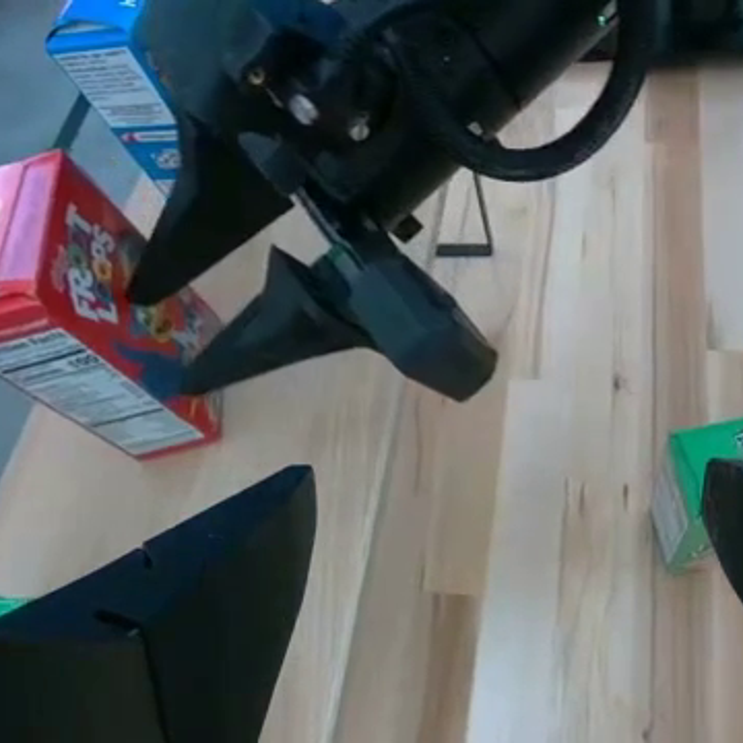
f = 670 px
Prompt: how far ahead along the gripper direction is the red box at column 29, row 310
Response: about 11.7 centimetres

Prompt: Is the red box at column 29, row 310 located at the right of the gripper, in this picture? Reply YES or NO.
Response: NO

